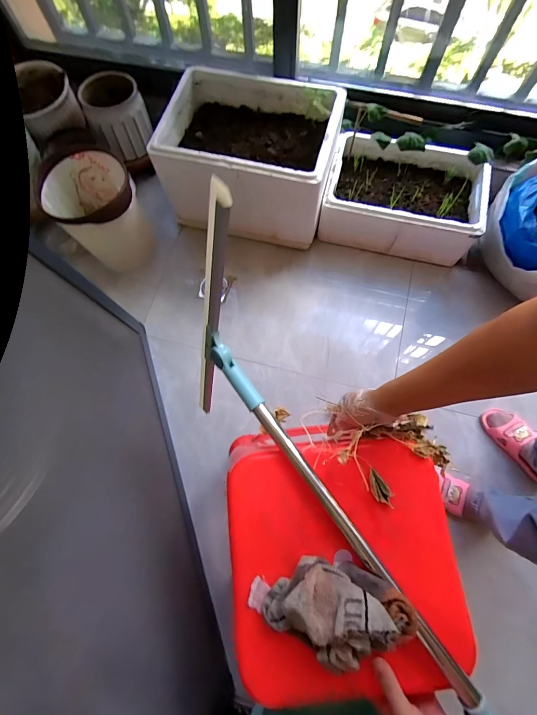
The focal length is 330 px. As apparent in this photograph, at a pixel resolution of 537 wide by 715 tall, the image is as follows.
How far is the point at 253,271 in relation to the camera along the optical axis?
109.7 cm

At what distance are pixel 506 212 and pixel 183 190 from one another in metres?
0.904

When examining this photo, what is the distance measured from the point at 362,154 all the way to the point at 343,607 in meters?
1.198

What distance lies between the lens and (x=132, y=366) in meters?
0.954

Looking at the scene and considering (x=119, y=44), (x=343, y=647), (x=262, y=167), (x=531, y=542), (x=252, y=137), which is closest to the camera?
(x=343, y=647)

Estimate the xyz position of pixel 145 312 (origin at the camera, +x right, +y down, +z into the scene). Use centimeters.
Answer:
(-40.0, -14.7, 108.1)

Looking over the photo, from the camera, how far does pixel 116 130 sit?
3.414 ft

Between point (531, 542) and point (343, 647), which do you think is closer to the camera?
point (343, 647)

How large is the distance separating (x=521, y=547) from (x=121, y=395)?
948 mm

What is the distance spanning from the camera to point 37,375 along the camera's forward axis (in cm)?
77.8

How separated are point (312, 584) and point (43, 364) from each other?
29.84 inches

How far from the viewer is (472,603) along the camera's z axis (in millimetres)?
804

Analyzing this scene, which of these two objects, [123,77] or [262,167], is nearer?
[262,167]

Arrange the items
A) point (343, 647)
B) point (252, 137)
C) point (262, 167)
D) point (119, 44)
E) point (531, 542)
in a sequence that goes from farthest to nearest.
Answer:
point (119, 44), point (252, 137), point (262, 167), point (531, 542), point (343, 647)

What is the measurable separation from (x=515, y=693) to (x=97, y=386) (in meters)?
1.233

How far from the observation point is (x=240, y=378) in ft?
1.592

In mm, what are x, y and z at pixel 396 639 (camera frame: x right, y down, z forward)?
(140, 310, 362)

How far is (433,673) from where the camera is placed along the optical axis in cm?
39.5

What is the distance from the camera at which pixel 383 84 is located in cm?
102.8

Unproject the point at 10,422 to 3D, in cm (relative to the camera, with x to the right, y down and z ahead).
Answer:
(-55.5, 13.9, 71.2)

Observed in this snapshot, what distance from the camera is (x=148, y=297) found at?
1109mm

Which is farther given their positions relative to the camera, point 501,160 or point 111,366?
point 501,160

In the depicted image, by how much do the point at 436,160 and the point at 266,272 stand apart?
0.644 meters
